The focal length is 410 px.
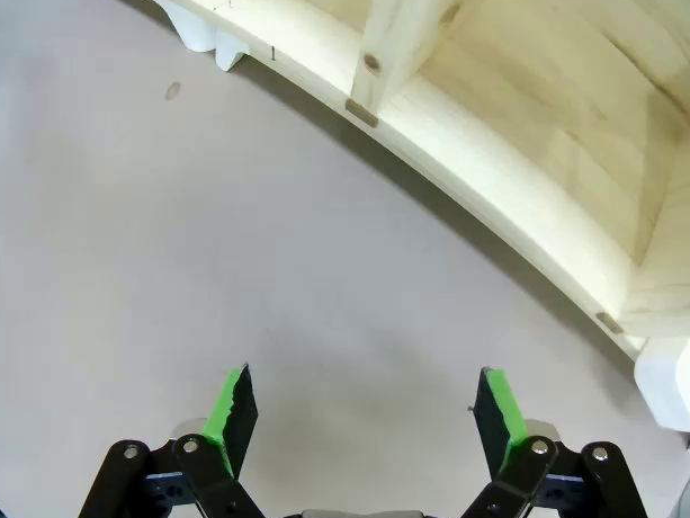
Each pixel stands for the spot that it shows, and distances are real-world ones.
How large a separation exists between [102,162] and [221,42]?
0.394 ft

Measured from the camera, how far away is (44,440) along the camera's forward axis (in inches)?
8.44

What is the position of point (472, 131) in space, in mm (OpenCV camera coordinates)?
(69, -70, 209)

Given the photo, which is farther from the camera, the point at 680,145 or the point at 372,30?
the point at 680,145

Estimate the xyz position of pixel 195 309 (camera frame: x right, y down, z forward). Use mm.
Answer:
(-95, 31, 246)

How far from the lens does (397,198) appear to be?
10.72 inches

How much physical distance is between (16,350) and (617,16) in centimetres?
49.3

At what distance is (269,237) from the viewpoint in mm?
259

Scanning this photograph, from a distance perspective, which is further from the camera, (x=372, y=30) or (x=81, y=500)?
(x=81, y=500)

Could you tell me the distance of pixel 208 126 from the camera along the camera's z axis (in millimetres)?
267

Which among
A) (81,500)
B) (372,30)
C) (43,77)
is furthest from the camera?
(43,77)

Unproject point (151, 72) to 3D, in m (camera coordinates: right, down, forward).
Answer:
(-0.150, -0.145, 0.270)

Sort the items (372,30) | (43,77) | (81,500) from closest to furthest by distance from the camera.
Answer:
(372,30) → (81,500) → (43,77)

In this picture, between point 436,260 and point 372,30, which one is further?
point 436,260

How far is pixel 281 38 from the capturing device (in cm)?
20.6

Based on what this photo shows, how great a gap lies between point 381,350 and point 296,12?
0.214 m

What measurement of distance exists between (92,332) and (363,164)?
217 mm

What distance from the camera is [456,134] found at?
208mm

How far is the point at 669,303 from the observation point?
0.166 metres

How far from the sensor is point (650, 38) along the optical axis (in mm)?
199

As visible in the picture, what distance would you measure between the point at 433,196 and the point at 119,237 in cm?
21.7

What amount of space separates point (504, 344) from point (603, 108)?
6.99 inches

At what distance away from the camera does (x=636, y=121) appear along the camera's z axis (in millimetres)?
226
